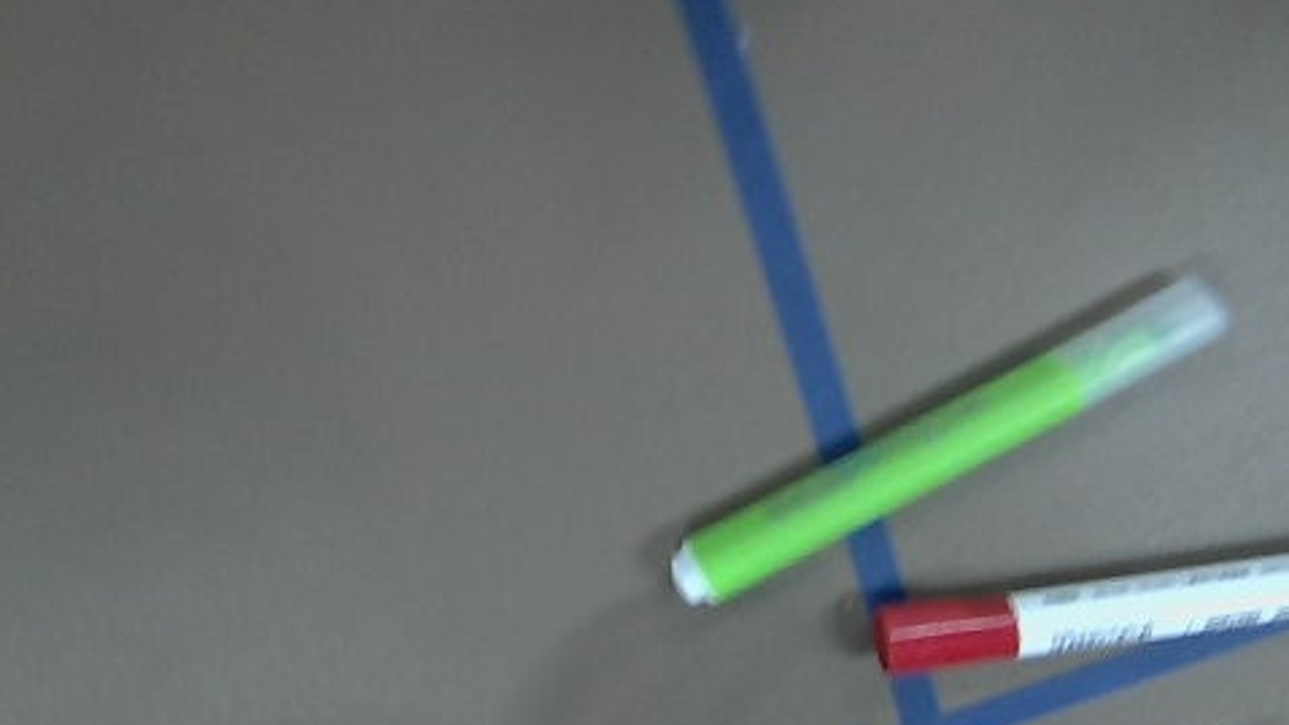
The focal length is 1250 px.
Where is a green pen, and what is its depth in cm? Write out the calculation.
Pixel: (726, 559)
Edges: (674, 584), (1219, 300)
Size in the image = sqrt((1219 - 674)^2 + (584 - 300)^2) = 615 px
Real size ≈ 13.5 cm
Depth = focal length * real size / size in the image = 1250 * 13.5 / 615 = 27.4 cm
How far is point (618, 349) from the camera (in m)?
0.276
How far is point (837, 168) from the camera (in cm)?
26.7
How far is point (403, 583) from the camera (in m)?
0.289
